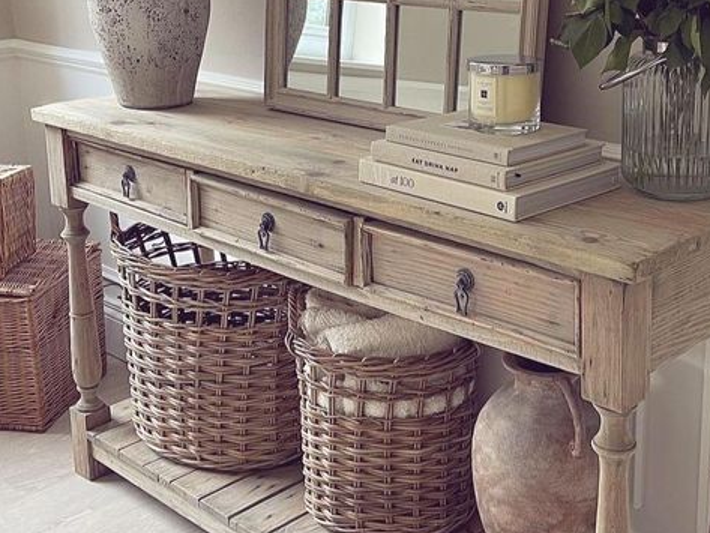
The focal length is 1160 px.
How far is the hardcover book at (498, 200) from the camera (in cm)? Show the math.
Endpoints: (358, 179), (619, 182)
True span: about 37.4 cm
Apparent span = sqrt((619 - 358)^2 + (182 - 179)^2) = 261 px
Distance = focal length * true span / apparent span = 1160 * 37.4 / 261 = 166.2 cm
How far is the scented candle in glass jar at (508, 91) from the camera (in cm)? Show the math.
Endpoints: (503, 58), (503, 131)
True span: about 10.8 cm
Apparent span = 131 - 58 = 73 px
Distance = focal length * true span / apparent span = 1160 * 10.8 / 73 = 171.6 cm
